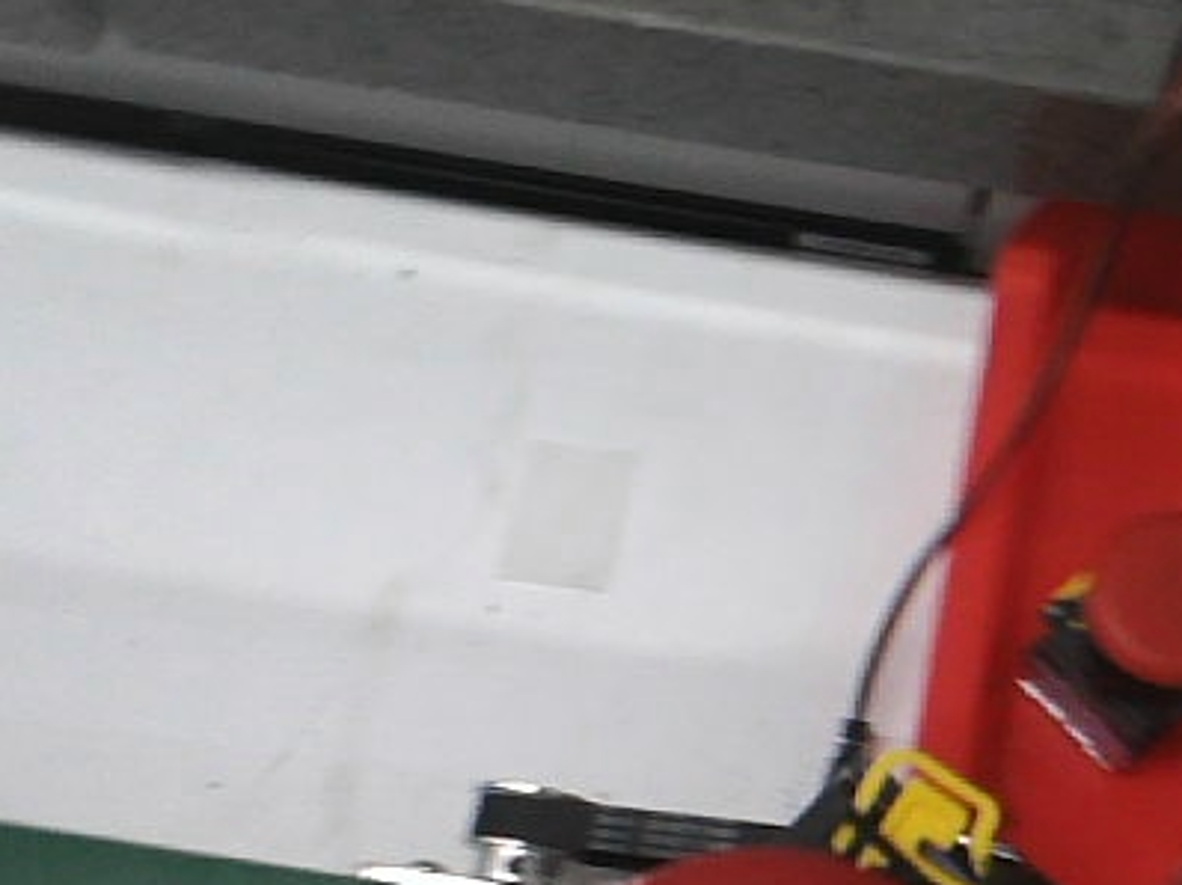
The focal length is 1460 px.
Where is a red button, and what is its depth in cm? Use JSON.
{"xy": [1177, 601], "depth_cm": 29.5}
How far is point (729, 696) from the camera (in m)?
0.370
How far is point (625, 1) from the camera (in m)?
0.327
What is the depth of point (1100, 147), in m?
0.333
